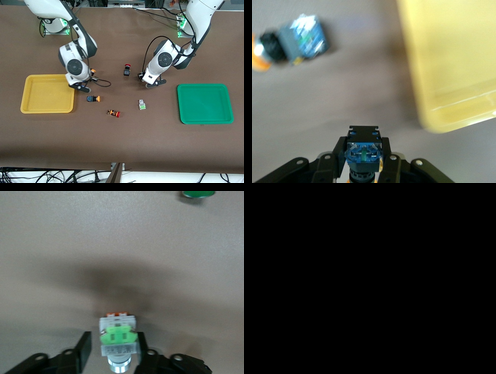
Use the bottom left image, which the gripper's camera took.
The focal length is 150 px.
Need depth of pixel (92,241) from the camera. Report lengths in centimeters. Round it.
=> Around 14 centimeters.
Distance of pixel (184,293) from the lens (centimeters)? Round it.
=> Around 17 centimeters.
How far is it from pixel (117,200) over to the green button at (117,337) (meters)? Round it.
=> 0.13 meters or so.
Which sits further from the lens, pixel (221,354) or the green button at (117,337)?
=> Pixel (221,354), by depth.
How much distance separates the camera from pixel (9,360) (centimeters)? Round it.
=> 17 centimeters or so.
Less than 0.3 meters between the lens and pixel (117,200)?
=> yes
